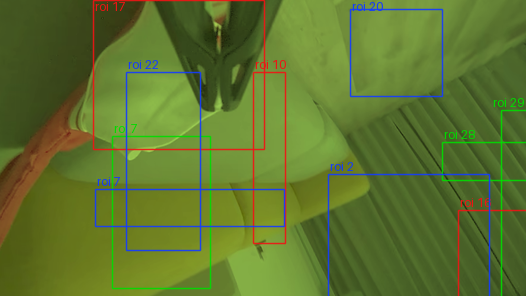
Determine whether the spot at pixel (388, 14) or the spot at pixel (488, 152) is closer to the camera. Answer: the spot at pixel (388, 14)
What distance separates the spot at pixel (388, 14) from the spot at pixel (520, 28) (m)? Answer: 1.93 metres
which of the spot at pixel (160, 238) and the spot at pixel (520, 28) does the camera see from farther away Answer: the spot at pixel (520, 28)
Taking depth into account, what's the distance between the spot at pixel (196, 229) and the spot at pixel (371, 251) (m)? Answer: 2.72 metres
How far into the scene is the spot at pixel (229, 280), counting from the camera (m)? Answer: 1.77 metres
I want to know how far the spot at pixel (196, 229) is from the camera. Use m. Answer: 1.17 metres
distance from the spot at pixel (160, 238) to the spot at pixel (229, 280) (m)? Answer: 0.96 metres
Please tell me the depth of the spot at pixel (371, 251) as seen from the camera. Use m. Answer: 3.37 metres
